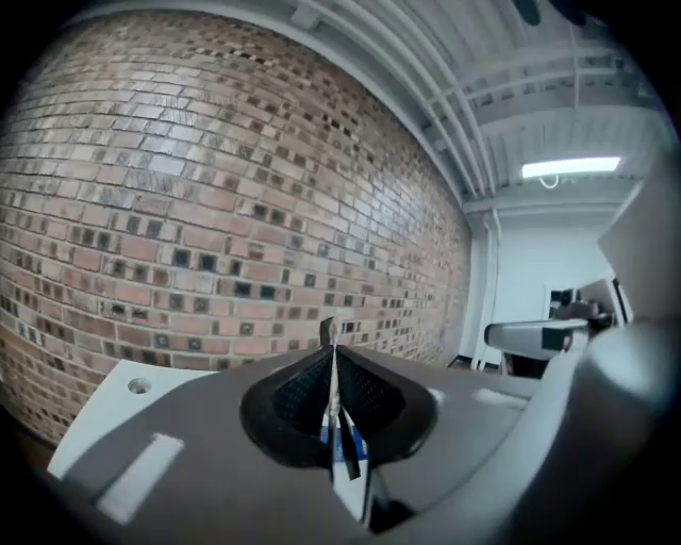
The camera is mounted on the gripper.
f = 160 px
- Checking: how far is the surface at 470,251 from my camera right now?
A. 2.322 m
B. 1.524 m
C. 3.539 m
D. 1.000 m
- A. 2.322 m
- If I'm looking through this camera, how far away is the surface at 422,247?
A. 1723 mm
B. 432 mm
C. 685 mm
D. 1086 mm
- D. 1086 mm
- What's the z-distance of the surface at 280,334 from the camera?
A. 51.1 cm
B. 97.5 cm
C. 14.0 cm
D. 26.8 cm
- A. 51.1 cm
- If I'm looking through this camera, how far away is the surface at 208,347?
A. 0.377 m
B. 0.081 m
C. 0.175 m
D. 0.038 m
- A. 0.377 m
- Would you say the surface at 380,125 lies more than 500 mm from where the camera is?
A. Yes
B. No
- A. Yes
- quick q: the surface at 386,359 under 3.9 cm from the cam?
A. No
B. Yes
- A. No
